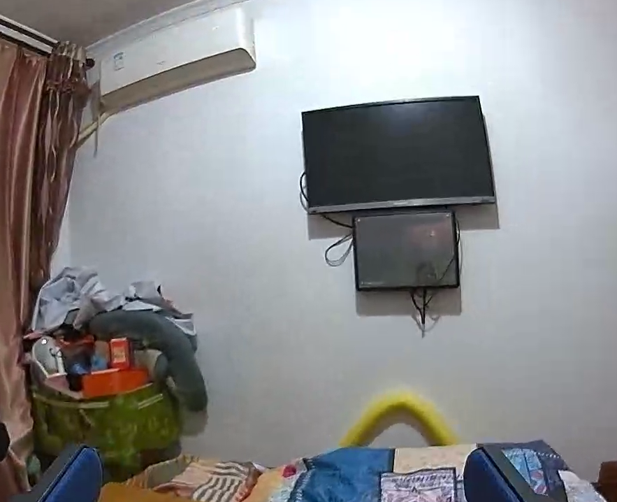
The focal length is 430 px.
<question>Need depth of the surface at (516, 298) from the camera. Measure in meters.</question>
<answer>1.54</answer>
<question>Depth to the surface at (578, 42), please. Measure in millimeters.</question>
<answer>1525</answer>
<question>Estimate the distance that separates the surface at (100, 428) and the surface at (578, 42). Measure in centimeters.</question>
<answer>264</answer>
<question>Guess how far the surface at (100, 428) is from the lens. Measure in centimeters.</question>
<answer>145</answer>
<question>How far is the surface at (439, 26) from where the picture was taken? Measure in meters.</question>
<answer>1.69</answer>
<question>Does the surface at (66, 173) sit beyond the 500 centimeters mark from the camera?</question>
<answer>no</answer>
